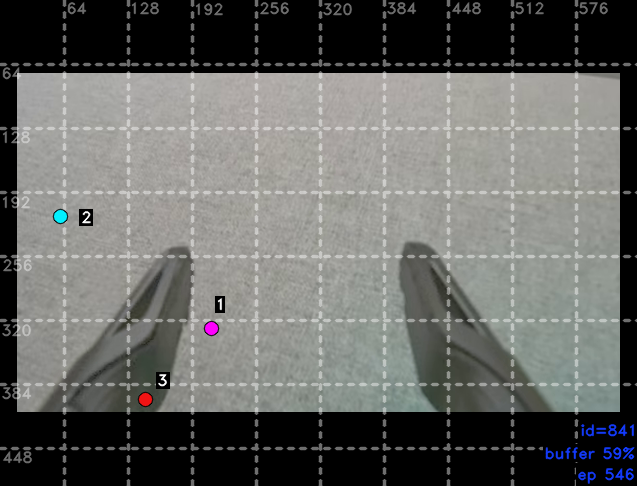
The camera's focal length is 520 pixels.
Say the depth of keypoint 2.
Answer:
Approximately 0.161 metres
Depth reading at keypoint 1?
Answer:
Approximately 0.130 metres
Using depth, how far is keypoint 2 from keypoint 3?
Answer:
Approximately 0.102 metres
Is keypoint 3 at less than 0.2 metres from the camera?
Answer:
Yes
